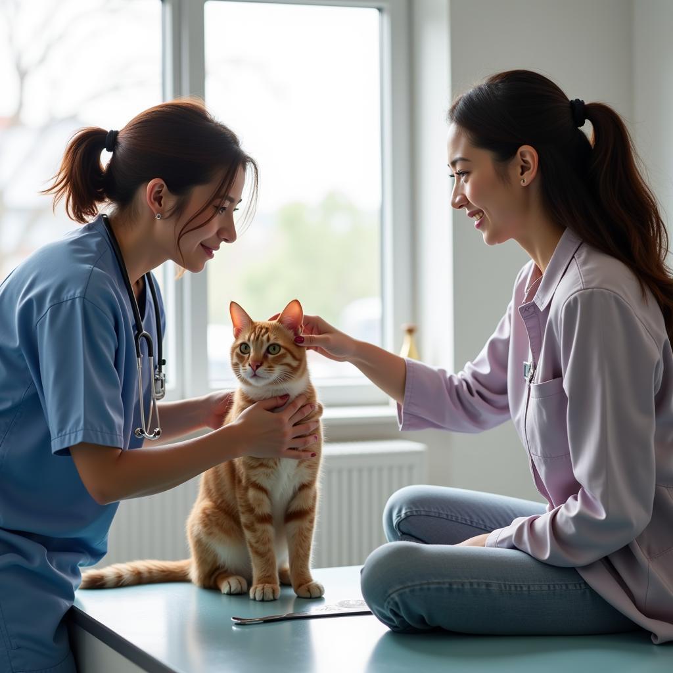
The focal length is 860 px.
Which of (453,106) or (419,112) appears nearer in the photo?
(453,106)

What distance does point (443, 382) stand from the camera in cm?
209

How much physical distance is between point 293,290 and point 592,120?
1.90 m

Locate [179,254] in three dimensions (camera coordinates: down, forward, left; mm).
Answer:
(-162, 1705, 310)

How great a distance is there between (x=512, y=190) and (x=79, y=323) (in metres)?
0.87

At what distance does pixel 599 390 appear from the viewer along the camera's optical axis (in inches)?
56.2

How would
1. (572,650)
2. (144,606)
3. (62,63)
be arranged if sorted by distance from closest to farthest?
1. (572,650)
2. (144,606)
3. (62,63)

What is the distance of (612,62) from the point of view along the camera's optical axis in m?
3.36

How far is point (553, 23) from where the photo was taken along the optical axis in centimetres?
327

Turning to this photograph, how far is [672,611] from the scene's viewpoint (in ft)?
4.82

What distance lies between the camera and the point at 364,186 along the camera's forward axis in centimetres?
351

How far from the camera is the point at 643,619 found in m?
1.46

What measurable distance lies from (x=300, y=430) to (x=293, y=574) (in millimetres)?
326

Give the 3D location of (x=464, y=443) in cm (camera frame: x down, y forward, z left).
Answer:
(40, 324, -48)

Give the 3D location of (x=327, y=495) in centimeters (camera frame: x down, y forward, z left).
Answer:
(56, 305, 3)

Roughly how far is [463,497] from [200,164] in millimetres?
918

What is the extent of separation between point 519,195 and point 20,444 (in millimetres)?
1055

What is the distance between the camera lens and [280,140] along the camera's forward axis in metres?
3.42

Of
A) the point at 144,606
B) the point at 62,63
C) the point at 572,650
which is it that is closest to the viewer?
the point at 572,650

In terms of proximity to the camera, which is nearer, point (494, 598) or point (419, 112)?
point (494, 598)

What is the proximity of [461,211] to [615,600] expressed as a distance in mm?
1909

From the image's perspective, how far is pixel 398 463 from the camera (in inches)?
122

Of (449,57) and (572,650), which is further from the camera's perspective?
(449,57)
